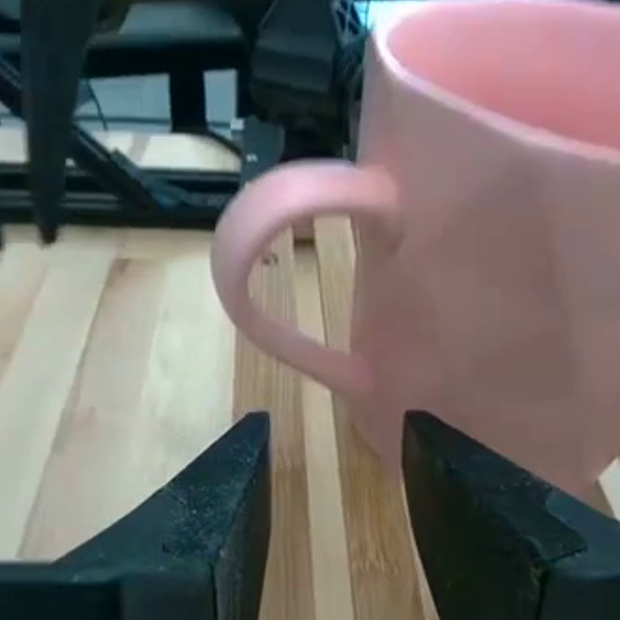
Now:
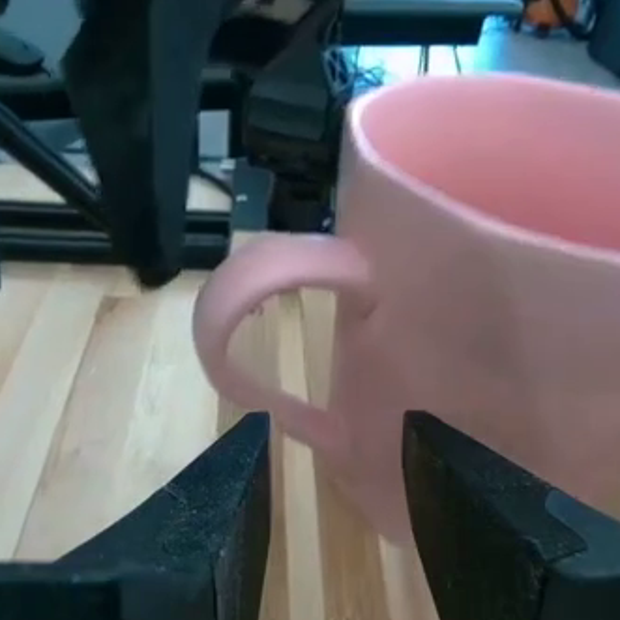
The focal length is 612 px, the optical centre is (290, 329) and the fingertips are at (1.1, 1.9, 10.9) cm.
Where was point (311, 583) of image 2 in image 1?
[333, 529]
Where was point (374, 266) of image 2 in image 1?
[404, 191]
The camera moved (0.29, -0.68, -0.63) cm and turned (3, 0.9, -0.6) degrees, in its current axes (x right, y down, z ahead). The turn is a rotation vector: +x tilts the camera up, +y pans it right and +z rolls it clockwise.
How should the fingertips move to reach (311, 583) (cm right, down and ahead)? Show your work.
Match in image 1: (333, 529)
Lens distortion: small
Corrected for the turn = (333, 529) rotated by (-3, -0.9, 0.6) degrees = (322, 565)
Disparity in y = 565 - 583 = -18 px
Pixels from centre = 565 - 329 = 236 px
Depth = (focal length × move down - pixels from centre × move ahead) / disparity = (612 × (-0.68) - 236 × (-0.63)) / (-18) = (-416.16 - (-148.68)) / (-18) = -267.48 / (-18) = 14.9 cm
Right of the camera = (x - centre x) × depth / focal length = (311 - 290) × 14.9 / 612 = 0.5 cm
Down from the camera = (y - centre y) × depth / focal length = (583 - 329) × 14.9 / 612 = 6.2 cm
Offset = (right, down, depth) - fingertips = (0.5, 6.2, 14.9) - (1.1, 1.9, 10.9) = (-0.6, 4.3, 4.0) cm
Between the fingers? no
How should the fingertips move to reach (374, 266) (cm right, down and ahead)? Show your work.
Match in image 1: (404, 191)
Lens distortion: small
Corrected for the turn = (404, 191) rotated by (-3, -0.9, 0.6) degrees = (394, 226)
Disparity in y = 226 - 266 = -40 px
Pixels from centre = 226 - 329 = -103 px
Depth = (focal length × move down - pixels from centre × move ahead) / disparity = (612 × (-0.68) - (-103) × (-0.63)) / (-40) = (-416.16 - 64.89) / (-40) = -481.05 / (-40) = 12.0 cm
Right of the camera = (x - centre x) × depth / focal length = (374 - 290) × 12.0 / 612 = 1.6 cm
Down from the camera = (y - centre y) × depth / focal length = (266 - 329) × 12.0 / 612 = -1.2 cm
Offset = (right, down, depth) - fingertips = (1.6, -1.2, 12.0) - (1.1, 1.9, 10.9) = (0.5, -3.1, 1.1) cm
Between the fingers? no
